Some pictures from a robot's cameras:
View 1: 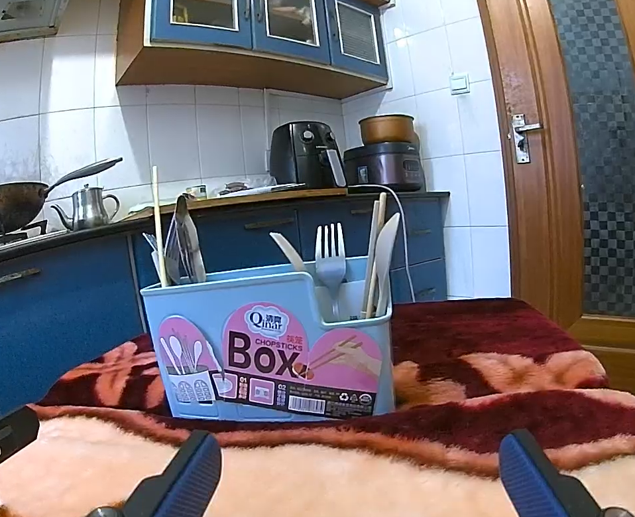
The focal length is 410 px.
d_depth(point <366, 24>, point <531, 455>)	153.8 cm.
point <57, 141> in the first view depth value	109.5 cm.
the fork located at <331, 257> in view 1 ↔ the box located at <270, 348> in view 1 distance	9.0 cm.
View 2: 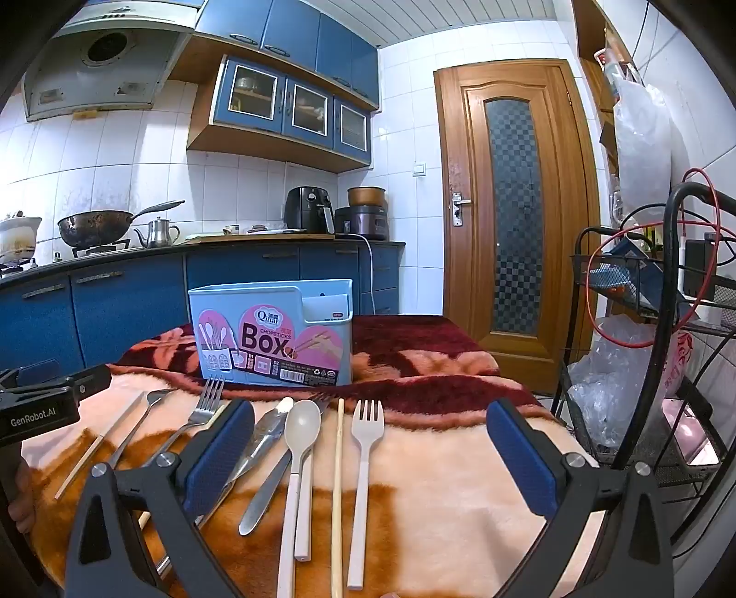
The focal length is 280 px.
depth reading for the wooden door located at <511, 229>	123.5 cm.
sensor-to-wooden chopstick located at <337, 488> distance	14.8 cm.
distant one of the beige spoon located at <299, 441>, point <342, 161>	Point <342, 161>.
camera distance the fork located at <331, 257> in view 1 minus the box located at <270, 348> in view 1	4.9 cm.
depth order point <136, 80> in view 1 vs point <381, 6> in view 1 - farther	Point <381, 6> in view 1.
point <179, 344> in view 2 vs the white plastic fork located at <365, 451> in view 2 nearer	The white plastic fork located at <365, 451> in view 2.
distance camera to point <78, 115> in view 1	113.7 cm.
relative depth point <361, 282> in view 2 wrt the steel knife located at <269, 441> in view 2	122.2 cm.
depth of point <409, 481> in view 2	15.5 cm.
